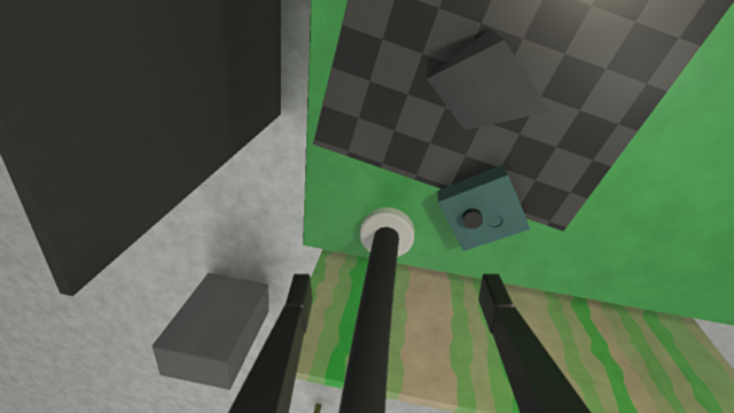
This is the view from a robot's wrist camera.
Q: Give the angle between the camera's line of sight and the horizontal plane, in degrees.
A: 58
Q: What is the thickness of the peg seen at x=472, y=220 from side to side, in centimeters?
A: 2.9
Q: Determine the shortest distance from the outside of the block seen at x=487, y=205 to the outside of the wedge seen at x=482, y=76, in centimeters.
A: 7.2
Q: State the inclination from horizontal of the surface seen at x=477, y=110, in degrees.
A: 49
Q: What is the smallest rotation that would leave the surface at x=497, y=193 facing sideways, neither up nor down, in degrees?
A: 90
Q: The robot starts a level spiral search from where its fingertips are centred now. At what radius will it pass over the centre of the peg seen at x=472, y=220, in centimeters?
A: 20.6
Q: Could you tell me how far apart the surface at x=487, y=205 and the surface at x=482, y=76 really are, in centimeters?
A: 19.3
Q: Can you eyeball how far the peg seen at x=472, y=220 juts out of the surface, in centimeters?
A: 1.2
